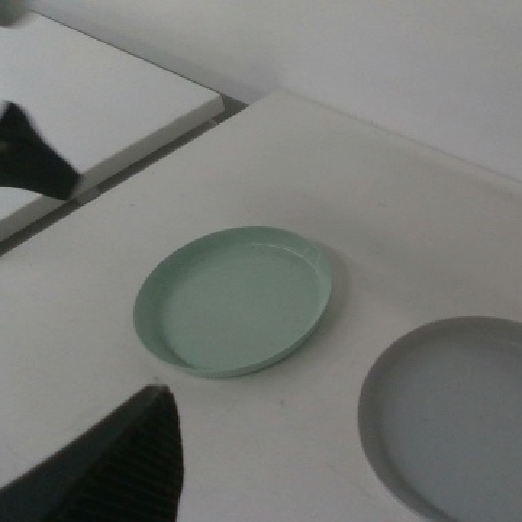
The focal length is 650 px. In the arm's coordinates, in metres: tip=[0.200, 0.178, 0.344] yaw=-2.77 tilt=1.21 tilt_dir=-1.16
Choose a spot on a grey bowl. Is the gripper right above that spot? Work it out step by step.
Grey bowl: pixel (483, 413)
Spot straight below the gripper: below the image
Error right in the image ≈ 0.069 m
Error up in the image ≈ 0.239 m
Image right, in the arm's axes = (cos(yaw), sin(yaw)) = (cos(-2.77), sin(-2.77)) = (-0.932, -0.363)
Image up, in the arm's axes = (-sin(yaw), cos(yaw)) = (0.363, -0.932)
Move = error right × image right + error up × image up = 0.069 × (-0.932, -0.363) + 0.239 × (0.363, -0.932) = (0.022, -0.248) m
Target = tip + move = (0.200, 0.178) + (0.022, -0.248) = (0.222, -0.070) m
Distance to move = √(0.022² + (-0.248)²) = 0.249 m
Lined up (within 0.02 m)? 0.249 ≥ 0.02, so no
